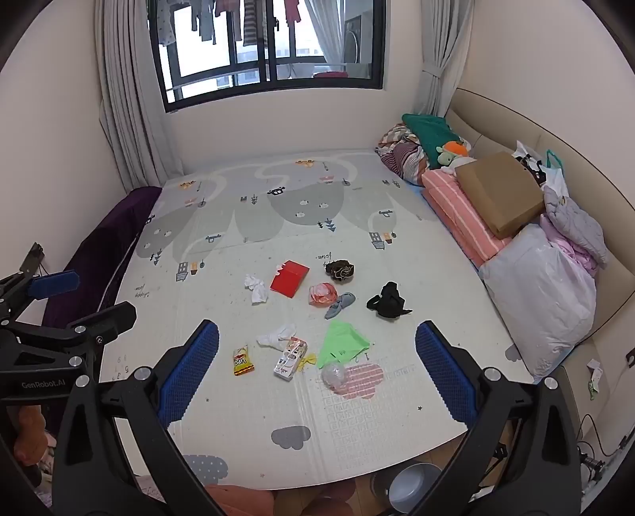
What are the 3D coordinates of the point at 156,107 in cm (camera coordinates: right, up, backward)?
(-102.6, 94.4, -109.1)

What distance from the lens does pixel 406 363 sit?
65.7cm

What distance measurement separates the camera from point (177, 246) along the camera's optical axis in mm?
1009

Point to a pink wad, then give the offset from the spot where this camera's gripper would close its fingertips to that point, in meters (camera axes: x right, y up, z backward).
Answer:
(322,294), offset (0.018, -0.089, -0.655)

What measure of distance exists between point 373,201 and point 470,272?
60.3cm

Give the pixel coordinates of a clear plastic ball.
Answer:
[333,374]

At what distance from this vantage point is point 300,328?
752mm

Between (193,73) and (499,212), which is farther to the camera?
(193,73)

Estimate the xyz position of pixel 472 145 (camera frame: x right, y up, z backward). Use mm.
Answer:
(1042, 741, -1277)

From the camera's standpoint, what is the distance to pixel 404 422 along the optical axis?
53.2 cm

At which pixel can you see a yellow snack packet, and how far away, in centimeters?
(243, 361), 65.8 centimeters

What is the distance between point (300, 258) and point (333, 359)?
1.360ft

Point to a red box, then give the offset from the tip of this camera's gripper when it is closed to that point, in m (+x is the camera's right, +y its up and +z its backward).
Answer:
(290, 278), offset (-0.093, -0.043, -0.710)

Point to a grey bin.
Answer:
(411, 488)

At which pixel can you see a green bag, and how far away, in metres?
[342,344], 0.710 metres

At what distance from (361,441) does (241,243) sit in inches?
33.94

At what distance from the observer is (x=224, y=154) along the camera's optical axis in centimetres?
154.3

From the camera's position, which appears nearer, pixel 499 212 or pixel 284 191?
pixel 499 212

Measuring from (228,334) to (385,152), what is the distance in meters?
1.443

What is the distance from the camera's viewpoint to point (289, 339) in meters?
0.725

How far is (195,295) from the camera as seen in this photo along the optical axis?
82.8cm

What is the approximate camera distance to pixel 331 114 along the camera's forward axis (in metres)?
1.491
